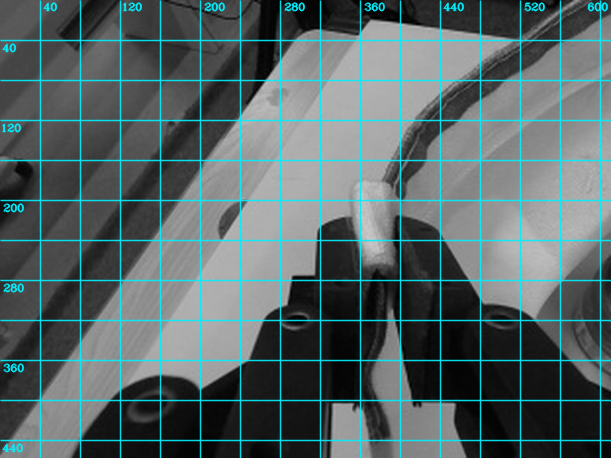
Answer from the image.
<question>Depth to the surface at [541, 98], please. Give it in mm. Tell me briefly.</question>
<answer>122 millimetres or so.</answer>
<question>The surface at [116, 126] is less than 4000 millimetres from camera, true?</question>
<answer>Yes.</answer>
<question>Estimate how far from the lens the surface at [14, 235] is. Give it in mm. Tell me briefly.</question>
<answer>1510 millimetres or so.</answer>
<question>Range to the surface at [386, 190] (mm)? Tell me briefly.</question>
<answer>It's 110 millimetres away.</answer>
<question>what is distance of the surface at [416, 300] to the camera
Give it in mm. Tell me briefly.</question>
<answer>Its depth is about 80 millimetres.</answer>
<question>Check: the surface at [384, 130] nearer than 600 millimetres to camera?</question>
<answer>Yes.</answer>
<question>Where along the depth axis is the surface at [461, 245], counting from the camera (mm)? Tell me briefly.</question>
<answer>Somewhere near 156 millimetres.</answer>
